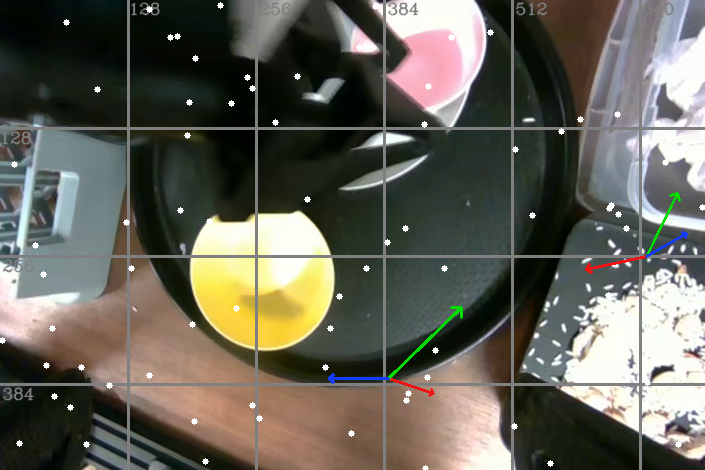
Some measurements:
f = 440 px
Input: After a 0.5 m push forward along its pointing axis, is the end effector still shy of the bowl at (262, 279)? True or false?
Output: false
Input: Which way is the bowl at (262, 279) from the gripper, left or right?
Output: left
